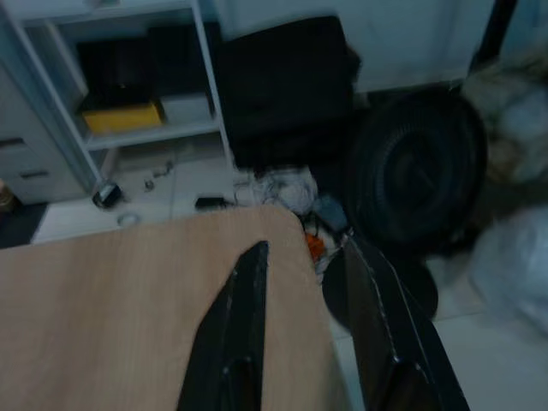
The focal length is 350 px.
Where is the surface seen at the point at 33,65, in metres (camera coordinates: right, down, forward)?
(-0.777, -0.439, 1.104)

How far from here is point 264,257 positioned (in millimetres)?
100

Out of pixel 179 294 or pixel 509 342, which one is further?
pixel 509 342

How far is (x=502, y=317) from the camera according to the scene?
88.2 cm

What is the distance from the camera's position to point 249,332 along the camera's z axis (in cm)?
6.9

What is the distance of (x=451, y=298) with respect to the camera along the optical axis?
0.943m

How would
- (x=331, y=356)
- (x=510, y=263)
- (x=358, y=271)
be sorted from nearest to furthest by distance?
(x=358, y=271) → (x=331, y=356) → (x=510, y=263)

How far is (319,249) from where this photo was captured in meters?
1.062

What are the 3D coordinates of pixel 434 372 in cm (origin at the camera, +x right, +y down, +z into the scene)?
(2.8, 3.0, 6.2)

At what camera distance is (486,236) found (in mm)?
912

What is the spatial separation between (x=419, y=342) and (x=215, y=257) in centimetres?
22.1

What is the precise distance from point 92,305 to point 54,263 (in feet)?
0.197

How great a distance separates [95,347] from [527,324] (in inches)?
38.77

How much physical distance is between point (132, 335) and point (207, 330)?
194mm

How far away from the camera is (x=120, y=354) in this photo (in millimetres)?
230

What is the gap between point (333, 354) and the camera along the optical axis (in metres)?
0.212

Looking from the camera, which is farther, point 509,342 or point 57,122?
point 57,122

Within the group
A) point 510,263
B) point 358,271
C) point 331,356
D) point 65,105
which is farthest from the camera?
point 65,105

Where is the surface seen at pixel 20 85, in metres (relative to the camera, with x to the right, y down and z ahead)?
(-0.784, -0.359, 1.055)

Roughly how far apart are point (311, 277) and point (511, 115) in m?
0.865

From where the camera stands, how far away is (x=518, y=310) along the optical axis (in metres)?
0.847

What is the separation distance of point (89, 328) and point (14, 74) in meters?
1.126

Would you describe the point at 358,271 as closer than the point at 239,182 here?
Yes
